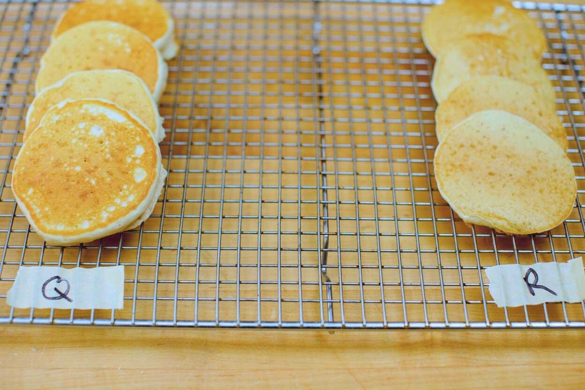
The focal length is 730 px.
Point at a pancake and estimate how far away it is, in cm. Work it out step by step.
Pixel: (87, 172)
Edge pixels: (24, 213), (149, 131)
Size in pixels = √((149 − 24)² + (213 − 131)²) = 149 px
True size ≈ 9.2 cm
Distance = focal length × true size / size in pixels = 730 × 9.2 / 149 = 45.1 cm
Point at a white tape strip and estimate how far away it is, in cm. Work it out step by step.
Pixel: (68, 287)
Edge pixels: (8, 291), (123, 286)
Size in pixels = √((123 − 8)² + (291 − 286)²) = 115 px
True size ≈ 6.7 cm
Distance = focal length × true size / size in pixels = 730 × 6.7 / 115 = 42.5 cm
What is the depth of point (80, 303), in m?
0.42
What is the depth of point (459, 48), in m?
0.53
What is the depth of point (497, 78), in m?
0.50
